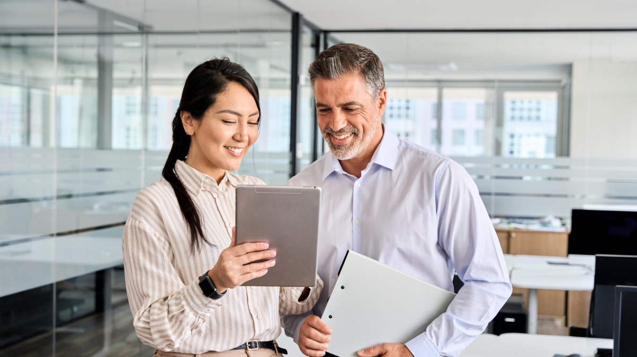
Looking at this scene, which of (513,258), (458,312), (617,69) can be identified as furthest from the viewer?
(617,69)

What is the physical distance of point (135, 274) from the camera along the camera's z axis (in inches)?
56.1

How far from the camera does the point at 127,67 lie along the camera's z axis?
3240mm

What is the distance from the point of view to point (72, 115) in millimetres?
2832

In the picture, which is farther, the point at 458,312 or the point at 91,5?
the point at 91,5

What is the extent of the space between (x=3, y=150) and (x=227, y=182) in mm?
1246

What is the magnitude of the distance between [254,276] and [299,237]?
0.43 feet

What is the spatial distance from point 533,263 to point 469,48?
2.84 meters

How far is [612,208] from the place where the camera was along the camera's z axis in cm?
641

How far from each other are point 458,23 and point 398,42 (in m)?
0.80

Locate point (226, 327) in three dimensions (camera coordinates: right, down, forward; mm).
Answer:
(-222, 360, 1504)

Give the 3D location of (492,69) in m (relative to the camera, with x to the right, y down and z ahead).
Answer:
(1.93, -1.20, 6.89)

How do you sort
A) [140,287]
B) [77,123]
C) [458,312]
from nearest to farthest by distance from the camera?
1. [140,287]
2. [458,312]
3. [77,123]

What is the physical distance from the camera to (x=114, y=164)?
125 inches

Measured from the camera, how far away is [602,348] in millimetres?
2691

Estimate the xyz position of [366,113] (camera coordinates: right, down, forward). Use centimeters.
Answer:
(13, -18, 172)

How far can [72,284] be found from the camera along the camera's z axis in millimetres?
2934

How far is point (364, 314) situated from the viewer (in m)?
1.71

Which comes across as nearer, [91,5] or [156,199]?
[156,199]

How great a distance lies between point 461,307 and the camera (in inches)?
65.7

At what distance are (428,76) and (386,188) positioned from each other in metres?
5.50

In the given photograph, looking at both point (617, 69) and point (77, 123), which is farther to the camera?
point (617, 69)

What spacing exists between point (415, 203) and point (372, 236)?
0.15m
